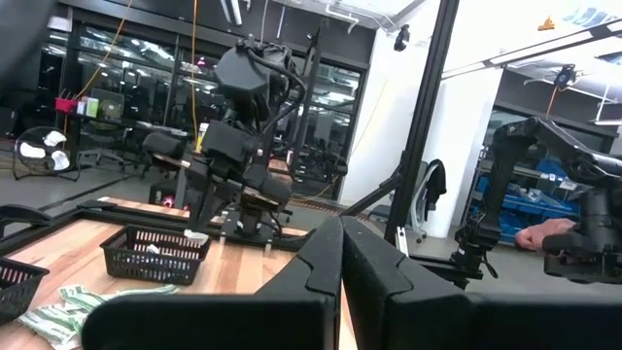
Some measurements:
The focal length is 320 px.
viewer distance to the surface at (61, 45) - 3.45 m.
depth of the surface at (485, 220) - 0.81 m.
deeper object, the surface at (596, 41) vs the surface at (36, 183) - The surface at (36, 183).
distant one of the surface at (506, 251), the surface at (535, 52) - The surface at (506, 251).
